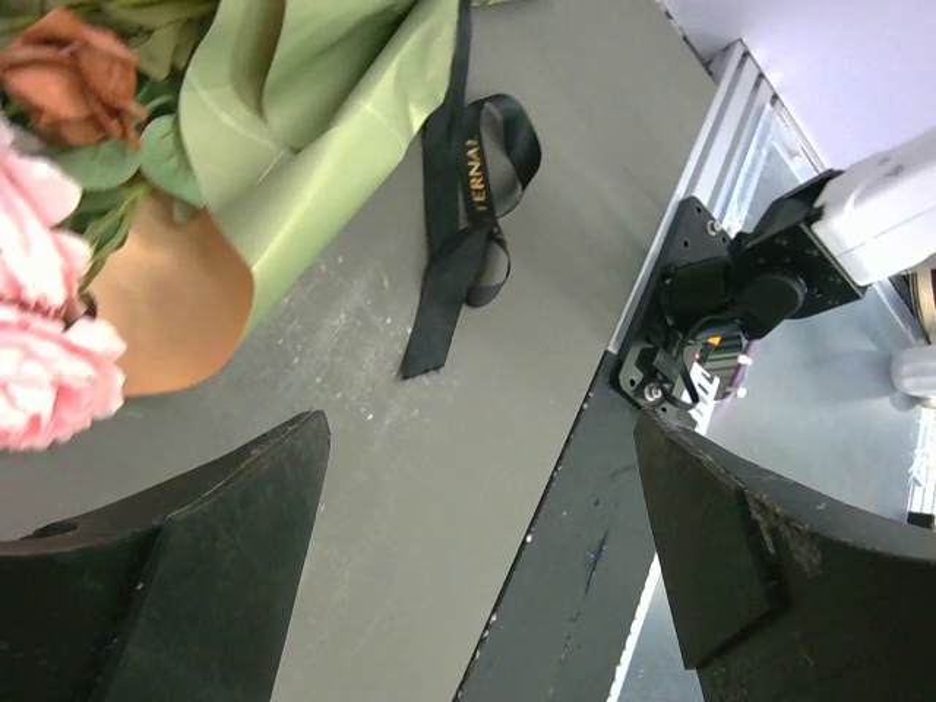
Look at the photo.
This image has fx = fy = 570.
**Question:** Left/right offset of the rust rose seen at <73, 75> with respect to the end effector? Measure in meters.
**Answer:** 0.138 meters left.

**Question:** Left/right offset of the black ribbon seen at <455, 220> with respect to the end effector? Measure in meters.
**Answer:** 0.016 meters left.

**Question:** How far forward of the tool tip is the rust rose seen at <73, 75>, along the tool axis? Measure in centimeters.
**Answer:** 11.2 centimeters.

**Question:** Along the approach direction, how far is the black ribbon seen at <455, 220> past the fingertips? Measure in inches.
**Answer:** 8.7 inches.

